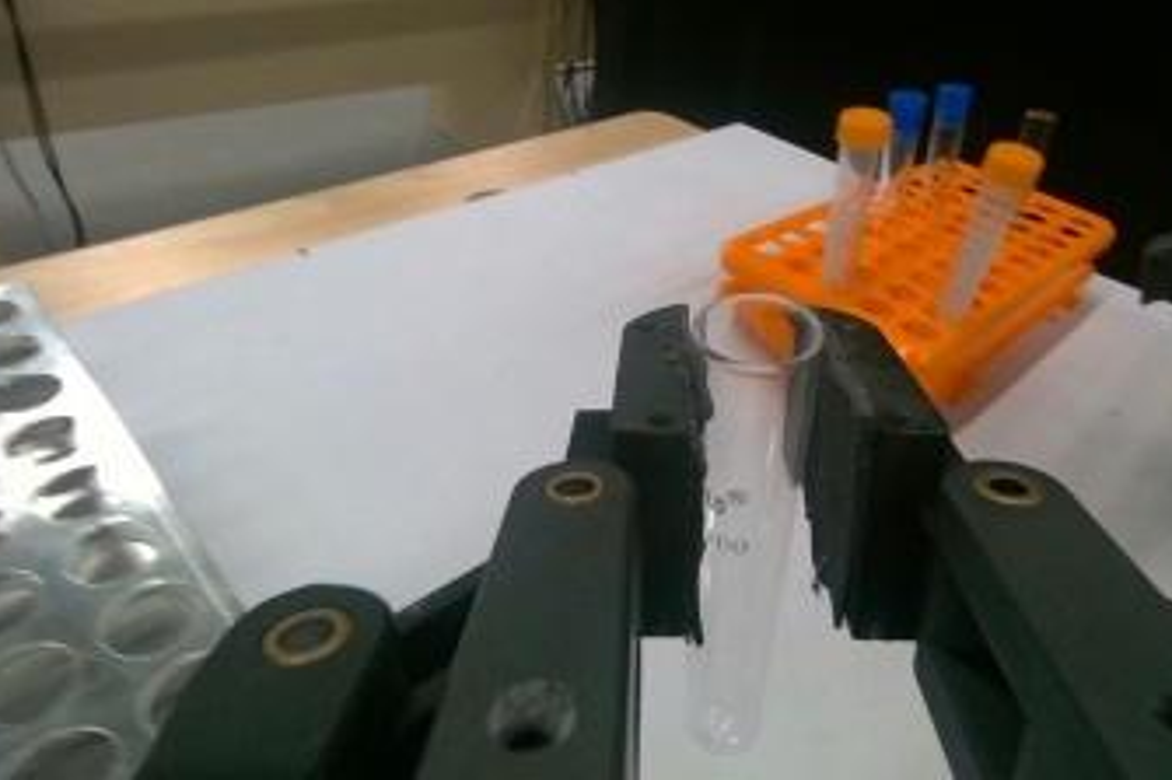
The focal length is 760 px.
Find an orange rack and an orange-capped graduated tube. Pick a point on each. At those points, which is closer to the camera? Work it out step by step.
Orange rack: pixel (1058, 239), depth ≈ 43.4 cm
Orange-capped graduated tube: pixel (865, 124), depth ≈ 30.9 cm
Comparison: 30.9 < 43.4
Closer: orange-capped graduated tube
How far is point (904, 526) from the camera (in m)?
0.08
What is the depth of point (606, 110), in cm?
154.0
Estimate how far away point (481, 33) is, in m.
1.73
